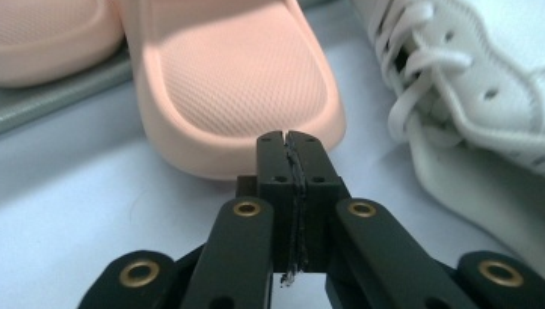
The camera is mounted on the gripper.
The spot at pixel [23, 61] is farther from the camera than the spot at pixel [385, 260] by 10 cm.
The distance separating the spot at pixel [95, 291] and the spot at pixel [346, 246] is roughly 5 cm.
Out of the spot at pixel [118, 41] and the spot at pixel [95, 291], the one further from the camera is the spot at pixel [118, 41].
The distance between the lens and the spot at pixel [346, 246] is 7 cm.
